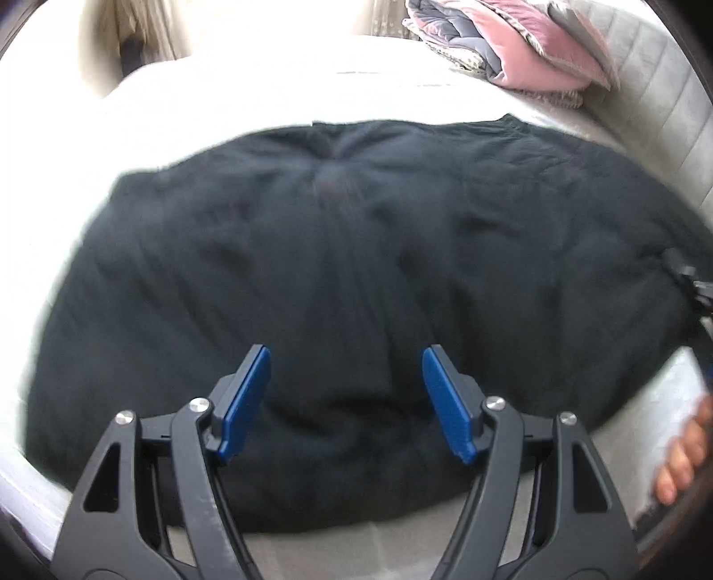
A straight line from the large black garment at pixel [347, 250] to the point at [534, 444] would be 16.7 cm long.
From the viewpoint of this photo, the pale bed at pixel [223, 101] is 41.2 cm away.
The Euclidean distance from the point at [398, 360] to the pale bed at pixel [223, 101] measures 54.9 cm.
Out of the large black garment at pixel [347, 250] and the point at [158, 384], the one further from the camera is the large black garment at pixel [347, 250].
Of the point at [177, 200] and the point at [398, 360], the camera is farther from the point at [177, 200].
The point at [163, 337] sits 15.4 cm from the camera.
